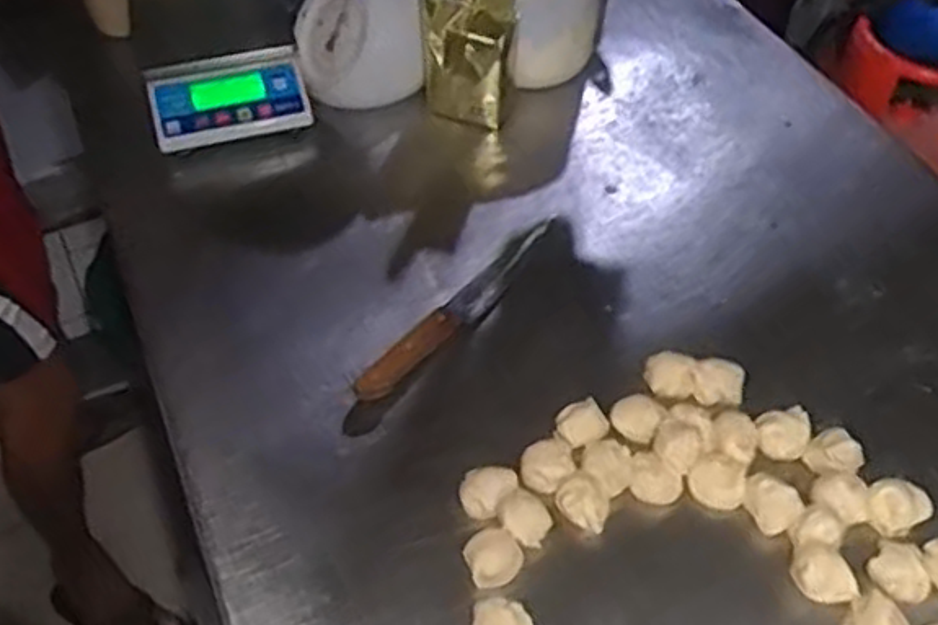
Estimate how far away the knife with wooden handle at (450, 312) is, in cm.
94.6
